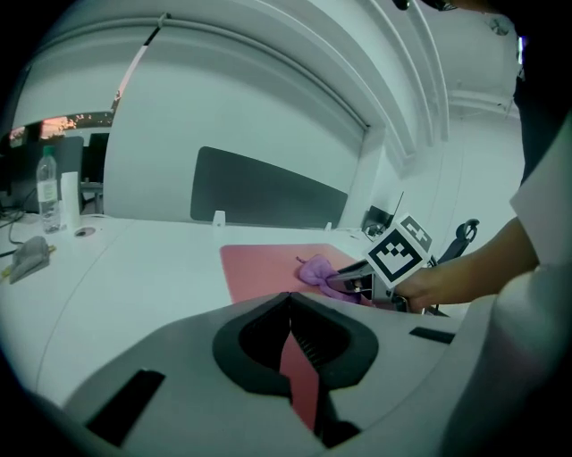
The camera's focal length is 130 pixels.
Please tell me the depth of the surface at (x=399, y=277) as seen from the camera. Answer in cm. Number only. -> 13.4
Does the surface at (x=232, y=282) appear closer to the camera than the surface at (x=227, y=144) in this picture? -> yes
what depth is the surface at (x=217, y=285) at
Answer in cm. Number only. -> 20.5
